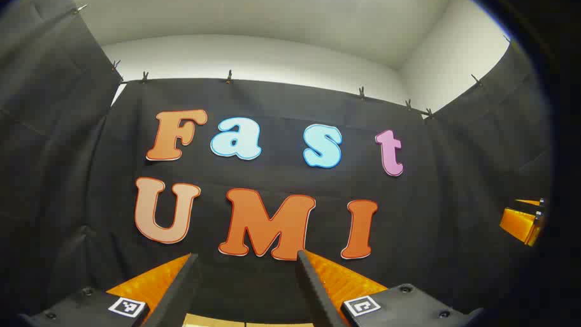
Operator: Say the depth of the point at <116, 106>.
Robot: The point at <116, 106> is at a depth of 78.2 centimeters.
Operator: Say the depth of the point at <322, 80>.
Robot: The point at <322, 80> is at a depth of 183.9 centimeters.
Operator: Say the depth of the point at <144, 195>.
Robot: The point at <144, 195> is at a depth of 69.1 centimeters.
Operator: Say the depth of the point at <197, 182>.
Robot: The point at <197, 182> is at a depth of 74.9 centimeters.
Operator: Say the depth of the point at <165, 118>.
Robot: The point at <165, 118> is at a depth of 82.5 centimeters.
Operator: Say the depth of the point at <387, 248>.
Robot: The point at <387, 248> is at a depth of 75.9 centimeters.
